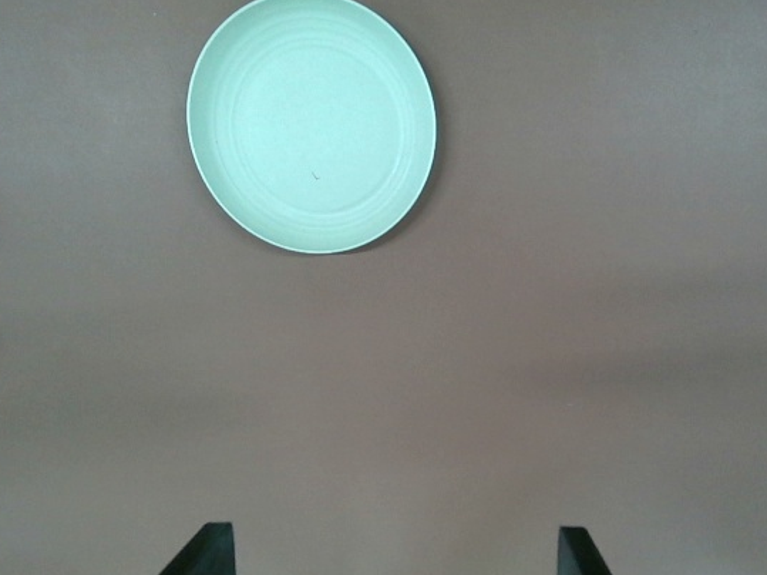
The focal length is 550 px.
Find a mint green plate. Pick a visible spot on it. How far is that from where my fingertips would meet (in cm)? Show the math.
Where the fingertips would meet: pixel (401, 538), depth ≈ 16.4 cm
Mint green plate: pixel (312, 123), depth ≈ 51.9 cm
Forward = object depth − fingertip depth = 51.9 − 16.4 = 35.5 cm
Right of the fingertips ≈ -10.8 cm
Down from the fingertips ≈ -26.3 cm
Distance = √(forward² + right² + down²) = √(35.5² + (-10.8)² + (-26.3)²) = 45.5 cm
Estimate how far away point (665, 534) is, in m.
0.67
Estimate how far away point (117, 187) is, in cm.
53.5
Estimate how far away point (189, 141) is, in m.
0.50
